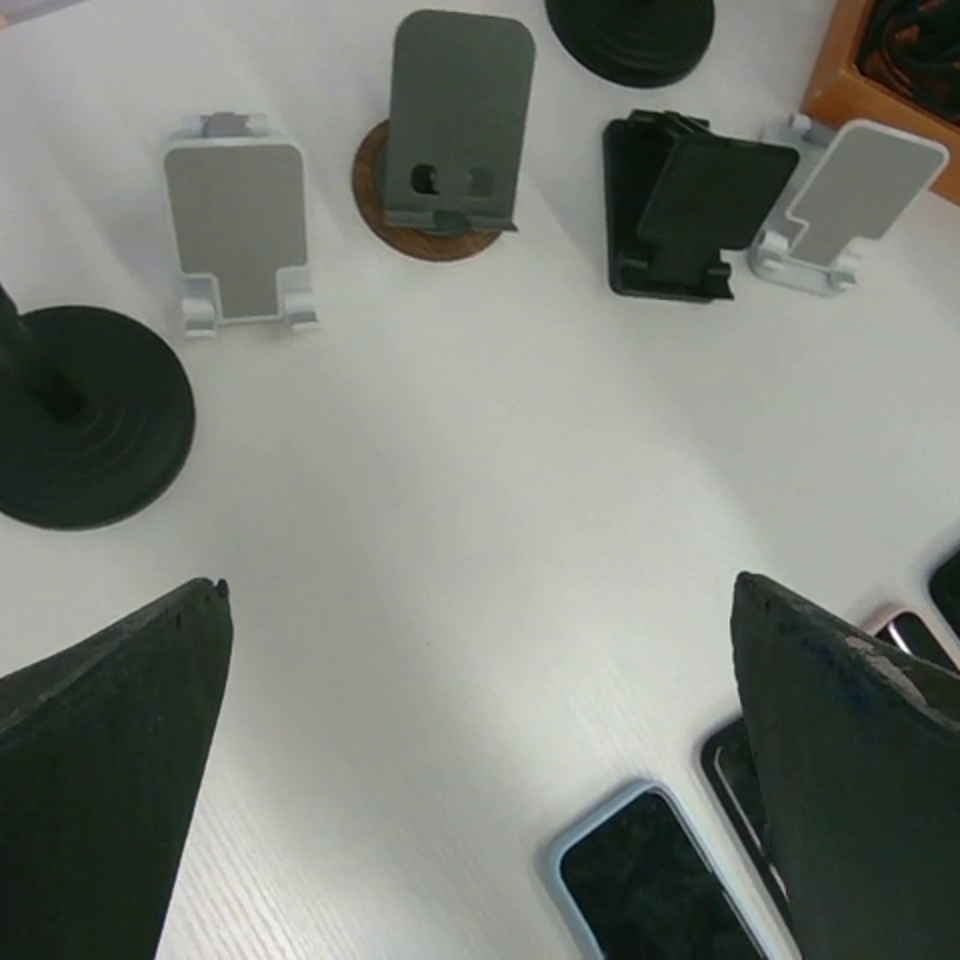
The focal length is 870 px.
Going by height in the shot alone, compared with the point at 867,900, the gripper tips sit higher.
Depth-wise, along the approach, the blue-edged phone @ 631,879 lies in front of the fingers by 38 millimetres.
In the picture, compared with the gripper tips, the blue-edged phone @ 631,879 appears lower.
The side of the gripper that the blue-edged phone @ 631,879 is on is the right.
